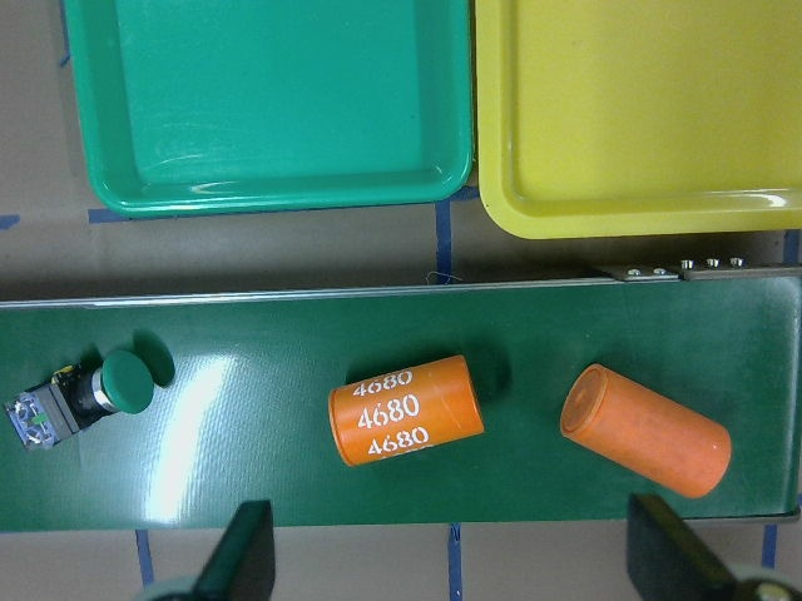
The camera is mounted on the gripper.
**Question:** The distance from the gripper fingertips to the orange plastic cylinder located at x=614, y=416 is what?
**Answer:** ~18.3 centimetres

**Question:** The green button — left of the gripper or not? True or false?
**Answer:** True

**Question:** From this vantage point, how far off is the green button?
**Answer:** ~34.5 centimetres

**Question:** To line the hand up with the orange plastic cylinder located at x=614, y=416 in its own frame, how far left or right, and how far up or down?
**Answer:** 10.1 centimetres right; 2.1 centimetres down

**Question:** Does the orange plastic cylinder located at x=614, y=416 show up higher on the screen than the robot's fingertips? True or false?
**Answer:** True

